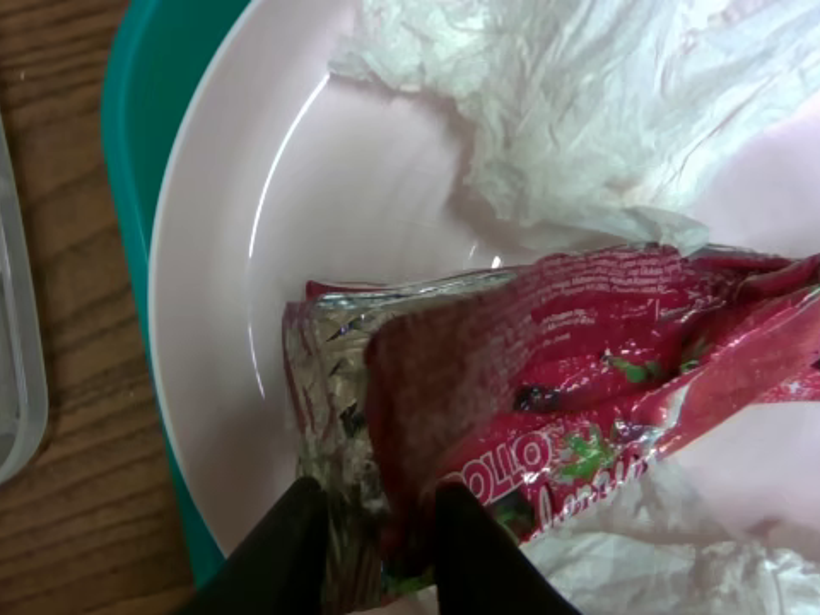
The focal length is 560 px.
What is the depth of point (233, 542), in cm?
11.2
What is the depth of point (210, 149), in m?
0.11
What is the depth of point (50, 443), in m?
0.14
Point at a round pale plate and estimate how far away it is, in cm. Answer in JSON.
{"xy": [310, 190], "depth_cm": 12.3}
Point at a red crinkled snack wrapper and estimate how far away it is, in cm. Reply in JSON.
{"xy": [549, 381], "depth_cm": 9.0}
